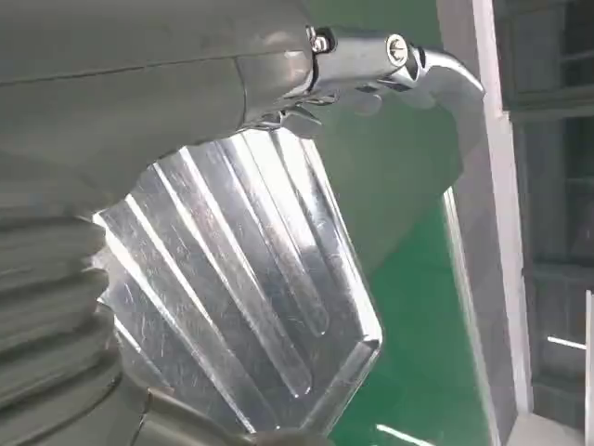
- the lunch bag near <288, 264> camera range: Lunch bag not found.
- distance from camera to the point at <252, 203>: 278 mm.
